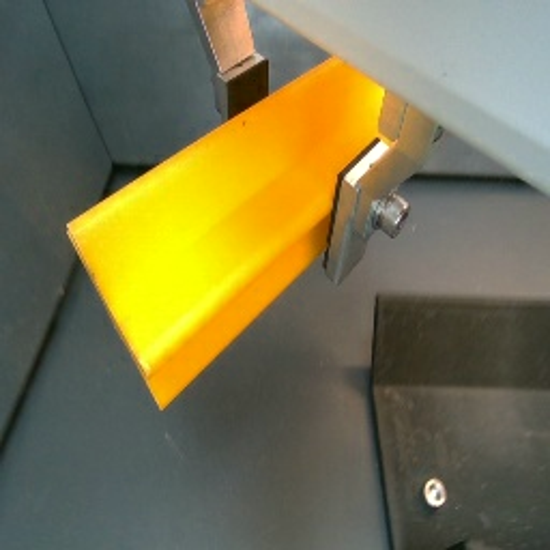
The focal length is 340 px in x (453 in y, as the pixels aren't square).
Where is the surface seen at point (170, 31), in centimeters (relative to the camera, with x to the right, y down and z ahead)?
(-8.2, -15.6, 28.1)

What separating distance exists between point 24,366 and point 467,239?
315mm

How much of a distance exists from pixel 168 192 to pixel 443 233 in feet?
0.745

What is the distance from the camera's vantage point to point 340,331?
22.2cm

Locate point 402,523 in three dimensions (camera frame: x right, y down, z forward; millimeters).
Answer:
(65, 90, 162)

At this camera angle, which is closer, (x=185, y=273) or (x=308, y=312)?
(x=185, y=273)

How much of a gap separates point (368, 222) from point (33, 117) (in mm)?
254

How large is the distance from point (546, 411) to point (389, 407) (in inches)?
3.50

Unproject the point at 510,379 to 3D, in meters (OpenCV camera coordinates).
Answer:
(0.141, 0.045, 0.194)

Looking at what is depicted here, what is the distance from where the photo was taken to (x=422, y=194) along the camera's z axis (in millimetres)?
288

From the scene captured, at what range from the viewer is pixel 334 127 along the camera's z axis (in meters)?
0.146

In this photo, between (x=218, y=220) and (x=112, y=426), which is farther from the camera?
(x=112, y=426)

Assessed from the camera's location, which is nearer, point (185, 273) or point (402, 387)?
point (185, 273)

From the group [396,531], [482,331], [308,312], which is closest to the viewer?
[396,531]

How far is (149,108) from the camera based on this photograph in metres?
0.289

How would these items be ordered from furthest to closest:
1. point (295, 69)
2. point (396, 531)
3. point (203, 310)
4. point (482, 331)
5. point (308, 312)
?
point (295, 69) → point (308, 312) → point (482, 331) → point (396, 531) → point (203, 310)

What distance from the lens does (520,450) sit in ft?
0.586

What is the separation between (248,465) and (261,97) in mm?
142

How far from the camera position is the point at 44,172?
24.1 cm

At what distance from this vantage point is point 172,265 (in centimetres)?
11.2

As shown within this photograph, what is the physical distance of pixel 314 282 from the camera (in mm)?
242

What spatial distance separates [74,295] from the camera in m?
0.235

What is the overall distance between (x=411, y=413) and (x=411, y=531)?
0.150 ft
